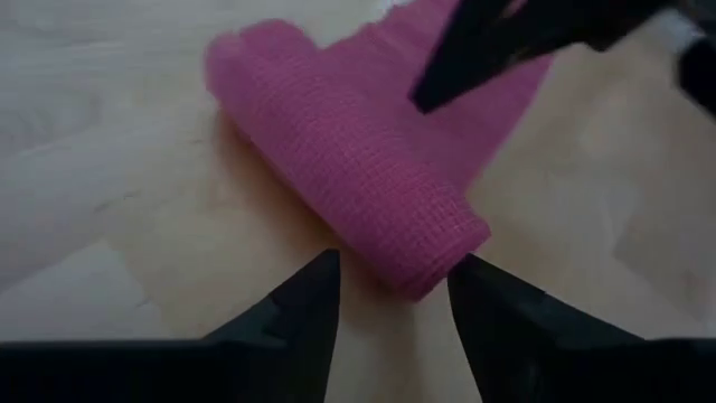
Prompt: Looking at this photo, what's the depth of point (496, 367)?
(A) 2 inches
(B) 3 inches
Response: (B)

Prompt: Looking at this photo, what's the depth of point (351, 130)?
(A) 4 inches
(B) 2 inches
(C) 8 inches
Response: (A)

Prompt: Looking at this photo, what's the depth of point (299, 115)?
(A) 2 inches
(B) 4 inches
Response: (B)

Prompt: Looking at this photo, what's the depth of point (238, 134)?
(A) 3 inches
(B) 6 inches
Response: (B)

